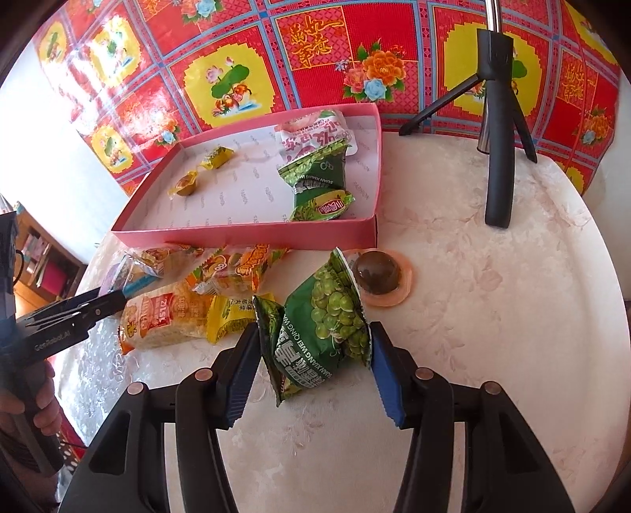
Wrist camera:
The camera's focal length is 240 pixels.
Q: Camera distance of the bench at (492, 315)? Measure in centimetres. A rough figure will do. Tell me briefly.
A: Around 11 cm.
Q: I need to know which of the green pea bag at (323, 327) and the spot at (233, 113) is farther from the camera. Tell me briefly.
A: That would be the spot at (233, 113).
Q: is the spot at (446, 219) nearer to camera compared to the spot at (128, 128)
Answer yes or no.
A: Yes
Q: How far away from the viewer does the spot at (318, 399) sit? Measure in centimetres. A rough figure will do. Tell me briefly.
A: Approximately 11 cm.
Q: Distance of the spot at (359, 239) from the lens? Measure in centimetres. A rough figure will do. Tell me briefly.
A: 14 cm, roughly.
